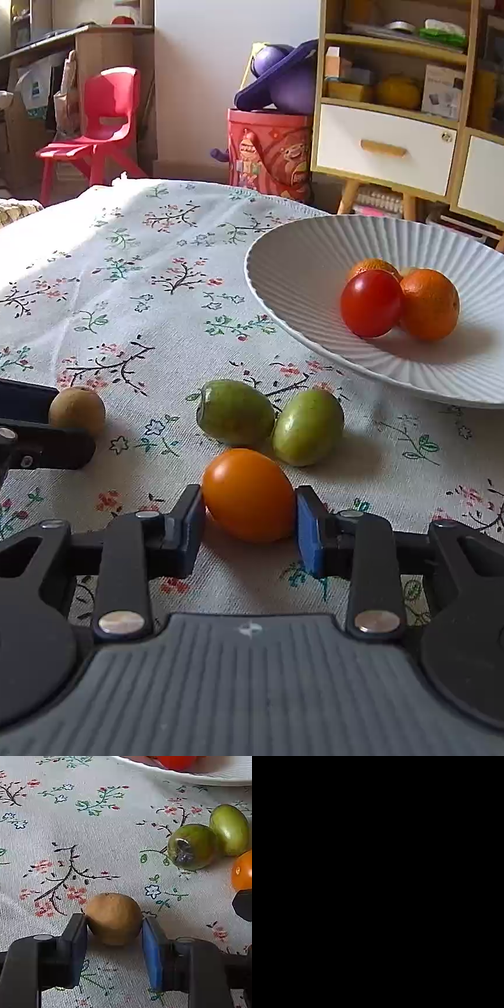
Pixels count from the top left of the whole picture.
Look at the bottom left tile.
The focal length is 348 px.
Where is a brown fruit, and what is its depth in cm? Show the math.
Location: (114, 919)
Opposite edges: (113, 892), (113, 946)
Apparent size = 946 - 892 = 54 px
True size: about 2.4 cm
Distance = focal length * true size / apparent size = 348 * 2.4 / 54 = 15.5 cm
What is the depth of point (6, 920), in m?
0.17
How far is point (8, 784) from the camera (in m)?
0.27
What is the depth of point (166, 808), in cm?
24.6
